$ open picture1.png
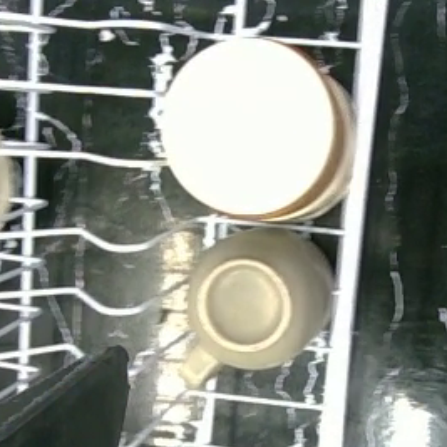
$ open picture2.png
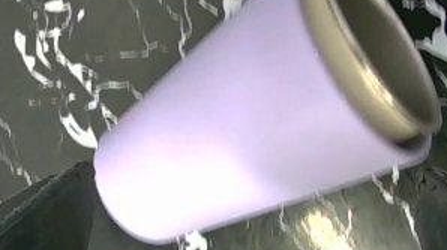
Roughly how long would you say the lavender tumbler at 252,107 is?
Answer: 14.2 centimeters
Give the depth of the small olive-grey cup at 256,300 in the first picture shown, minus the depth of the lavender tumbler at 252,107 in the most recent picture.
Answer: 7.7 centimeters
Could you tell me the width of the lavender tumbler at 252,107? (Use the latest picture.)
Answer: 7.4 centimeters
